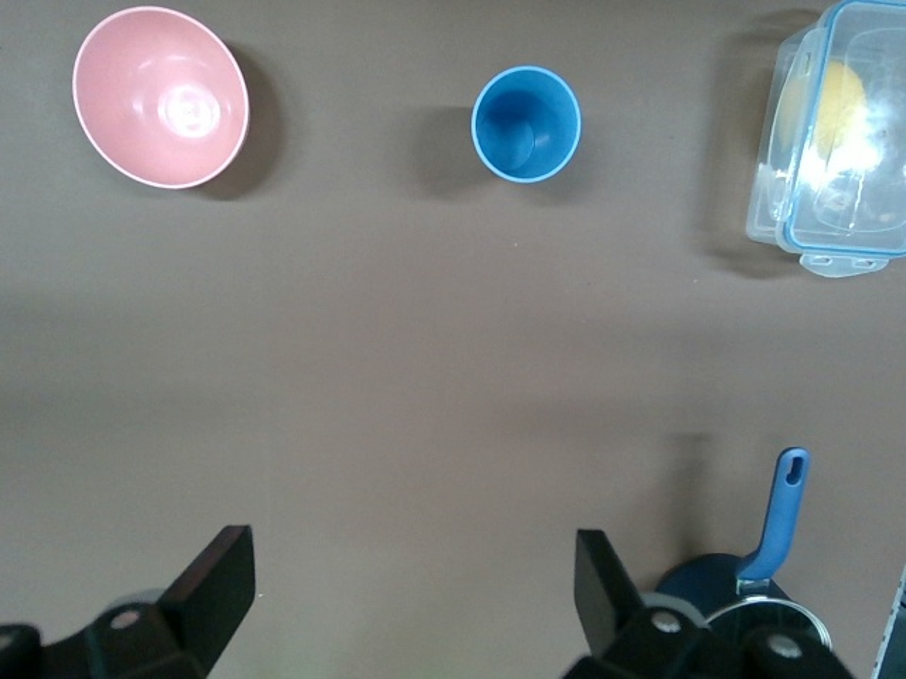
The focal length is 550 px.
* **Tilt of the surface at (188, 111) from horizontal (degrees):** 4
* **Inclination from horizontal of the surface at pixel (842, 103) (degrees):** 3
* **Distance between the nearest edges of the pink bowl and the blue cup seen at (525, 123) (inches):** 7.4
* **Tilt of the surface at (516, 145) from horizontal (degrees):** 2
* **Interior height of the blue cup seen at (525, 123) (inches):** 4.0
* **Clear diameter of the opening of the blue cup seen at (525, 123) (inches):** 3.0
